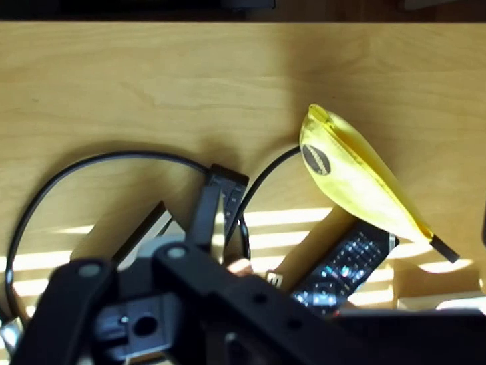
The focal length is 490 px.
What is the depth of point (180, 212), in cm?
55.3
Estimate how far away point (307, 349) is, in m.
0.08
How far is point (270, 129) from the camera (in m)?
0.57
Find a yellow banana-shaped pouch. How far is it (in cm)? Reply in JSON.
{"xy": [354, 178], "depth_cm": 54.3}
